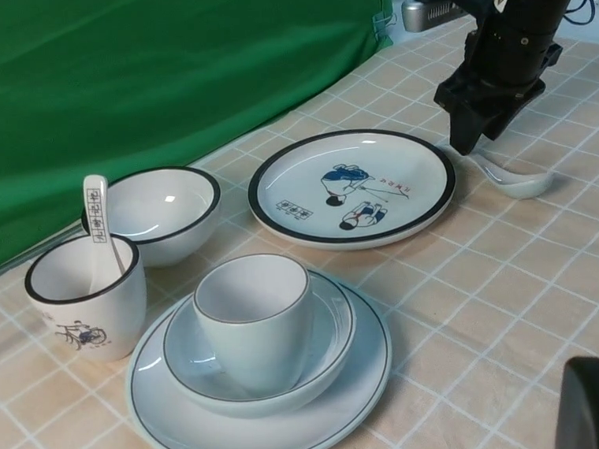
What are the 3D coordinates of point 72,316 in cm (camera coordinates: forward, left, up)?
(47.9, 14.8, -6.0)

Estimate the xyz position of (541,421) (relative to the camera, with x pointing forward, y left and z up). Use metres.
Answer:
(0.438, -0.151, -0.124)

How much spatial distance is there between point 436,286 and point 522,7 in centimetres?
22.9

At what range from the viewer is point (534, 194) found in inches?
24.81

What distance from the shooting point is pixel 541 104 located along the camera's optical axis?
2.519ft

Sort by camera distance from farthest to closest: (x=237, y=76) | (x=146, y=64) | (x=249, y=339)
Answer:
(x=237, y=76) > (x=146, y=64) > (x=249, y=339)

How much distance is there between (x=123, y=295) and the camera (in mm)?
488

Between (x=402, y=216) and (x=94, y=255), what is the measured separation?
258 millimetres

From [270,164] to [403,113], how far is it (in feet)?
0.615

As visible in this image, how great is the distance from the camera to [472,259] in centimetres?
57.2

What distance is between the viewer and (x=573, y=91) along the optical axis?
0.783 m

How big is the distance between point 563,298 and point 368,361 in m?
0.162

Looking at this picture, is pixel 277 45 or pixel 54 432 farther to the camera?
pixel 277 45

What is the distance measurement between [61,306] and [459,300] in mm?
283

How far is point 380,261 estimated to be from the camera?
58.5cm

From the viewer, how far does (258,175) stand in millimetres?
678

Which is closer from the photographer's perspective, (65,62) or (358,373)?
(358,373)

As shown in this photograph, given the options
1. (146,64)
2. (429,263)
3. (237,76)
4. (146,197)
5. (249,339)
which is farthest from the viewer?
(237,76)

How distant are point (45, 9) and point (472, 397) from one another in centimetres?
46.4

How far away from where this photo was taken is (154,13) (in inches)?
26.96

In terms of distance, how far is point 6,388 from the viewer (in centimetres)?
52.3

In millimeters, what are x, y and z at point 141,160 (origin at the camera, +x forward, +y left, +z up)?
(722, 157, 64)
